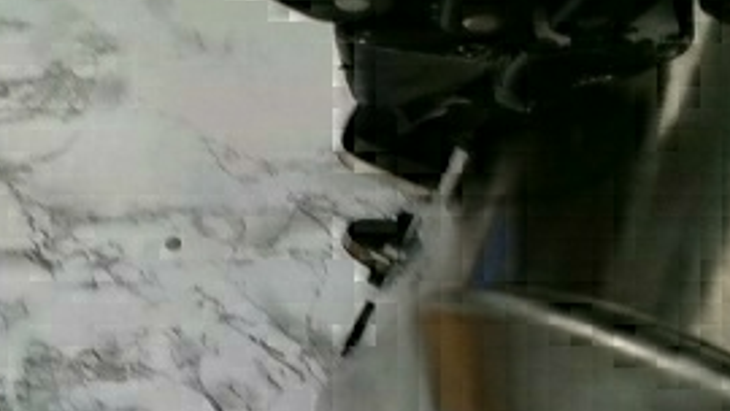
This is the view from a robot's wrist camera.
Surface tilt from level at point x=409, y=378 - 85 degrees
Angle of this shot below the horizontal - 64 degrees
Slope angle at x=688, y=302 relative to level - 15 degrees
